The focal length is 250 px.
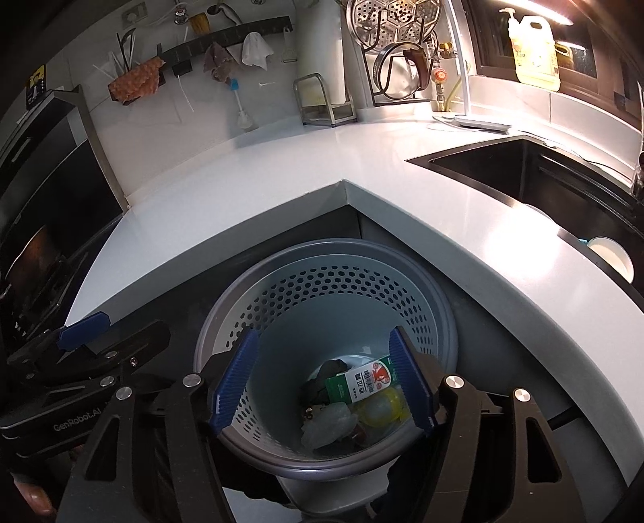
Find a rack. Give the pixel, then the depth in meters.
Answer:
[324,100], 0.551 meters

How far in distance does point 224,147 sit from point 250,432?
78.0 cm

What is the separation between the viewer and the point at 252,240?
0.286 meters

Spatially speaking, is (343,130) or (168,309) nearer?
(168,309)

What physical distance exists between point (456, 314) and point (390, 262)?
0.316 feet

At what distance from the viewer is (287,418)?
0.344 m

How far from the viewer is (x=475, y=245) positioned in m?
0.159

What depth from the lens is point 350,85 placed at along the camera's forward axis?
1.739 ft

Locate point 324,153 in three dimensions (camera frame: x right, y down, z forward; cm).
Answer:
(0.1, -21.0, 39.5)

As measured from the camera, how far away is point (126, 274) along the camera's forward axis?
259mm

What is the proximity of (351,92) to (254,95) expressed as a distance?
1.029ft

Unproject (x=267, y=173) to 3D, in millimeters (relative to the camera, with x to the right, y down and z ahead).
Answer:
(-94, -168, 380)

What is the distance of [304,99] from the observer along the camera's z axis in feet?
2.093

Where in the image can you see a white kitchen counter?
(282, 189)

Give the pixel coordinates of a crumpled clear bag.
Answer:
(330, 421)

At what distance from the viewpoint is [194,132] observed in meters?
0.608

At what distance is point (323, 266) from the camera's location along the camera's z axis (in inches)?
12.98

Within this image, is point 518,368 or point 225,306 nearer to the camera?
point 518,368

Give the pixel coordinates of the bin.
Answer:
[326, 257]

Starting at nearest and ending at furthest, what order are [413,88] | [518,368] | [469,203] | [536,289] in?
[536,289] → [518,368] → [469,203] → [413,88]

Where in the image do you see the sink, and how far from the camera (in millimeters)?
(523, 177), 409 millimeters

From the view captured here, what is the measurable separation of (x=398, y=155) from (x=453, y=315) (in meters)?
0.247
